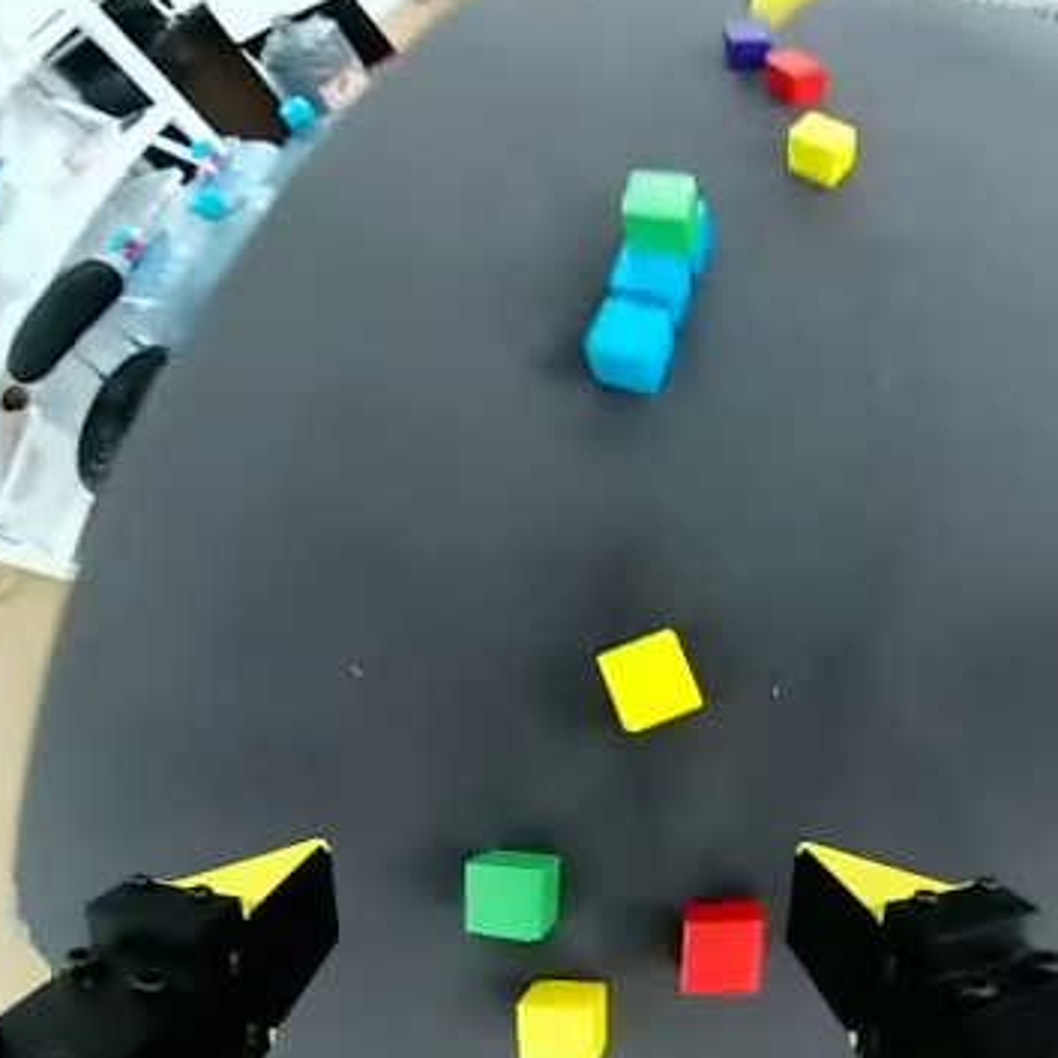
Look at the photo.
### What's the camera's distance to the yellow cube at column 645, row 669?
The distance from the camera to the yellow cube at column 645, row 669 is 229 mm.

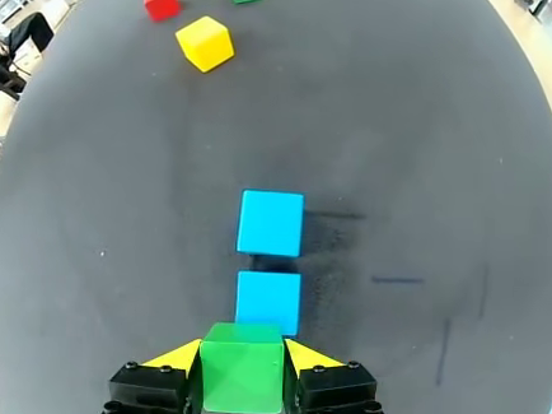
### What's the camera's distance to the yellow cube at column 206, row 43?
The distance from the camera to the yellow cube at column 206, row 43 is 150 mm.

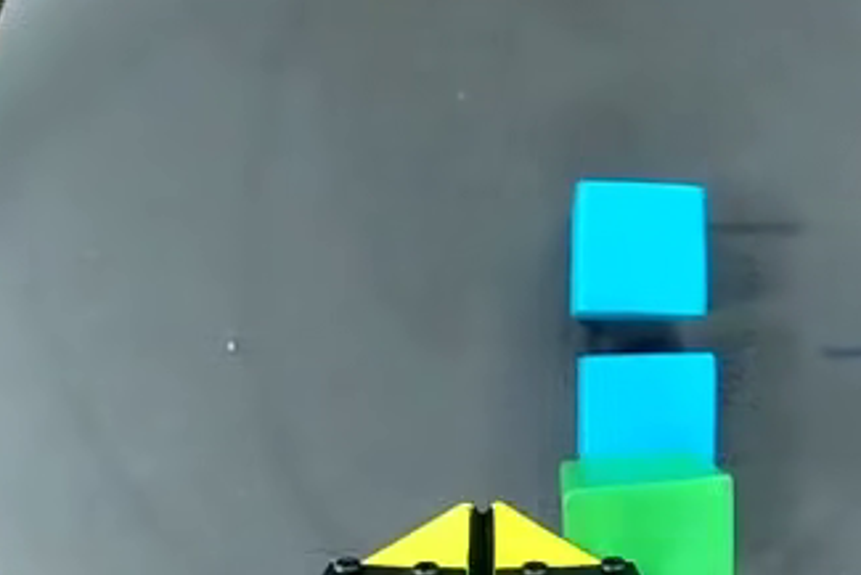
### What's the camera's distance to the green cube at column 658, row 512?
The distance from the camera to the green cube at column 658, row 512 is 88 mm.

